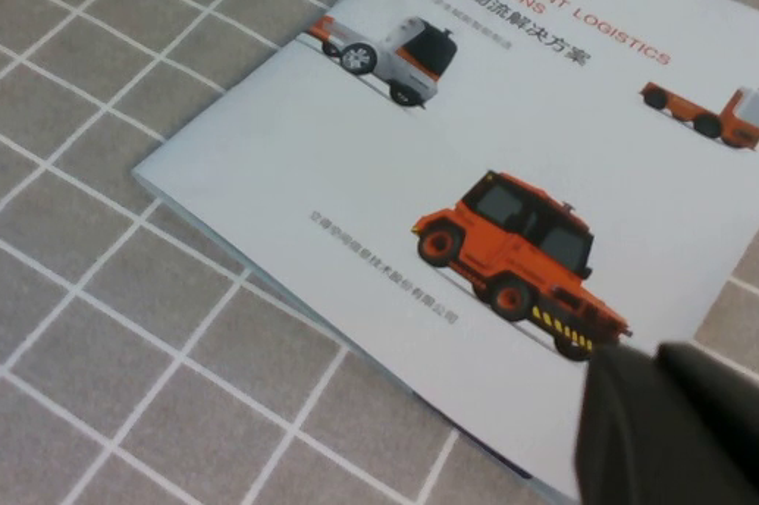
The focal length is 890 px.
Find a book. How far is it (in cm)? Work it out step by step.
Position in the image: (489, 151)
Opposite edges: (330, 9), (714, 299)
Size in the image = √((714 − 330)² + (299 − 9)²) = 481 px
Actual size ≈ 21.9 cm
Distance from the camera = focal length × actual size / size in the image = 890 × 21.9 / 481 = 40.5 cm
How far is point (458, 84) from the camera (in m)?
0.43
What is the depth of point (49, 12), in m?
0.43
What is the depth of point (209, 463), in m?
0.31
